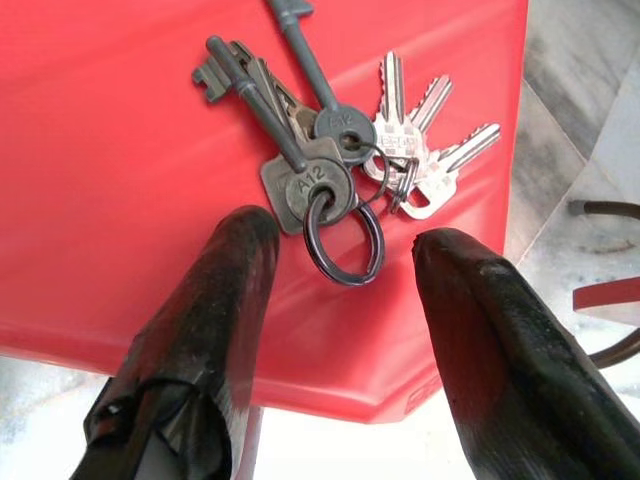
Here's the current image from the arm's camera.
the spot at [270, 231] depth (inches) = 3.6
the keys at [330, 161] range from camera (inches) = 4.3
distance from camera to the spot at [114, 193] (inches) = 4.0
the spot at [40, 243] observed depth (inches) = 3.7
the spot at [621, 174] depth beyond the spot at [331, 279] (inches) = 23.9
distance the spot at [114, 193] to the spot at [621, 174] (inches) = 33.9
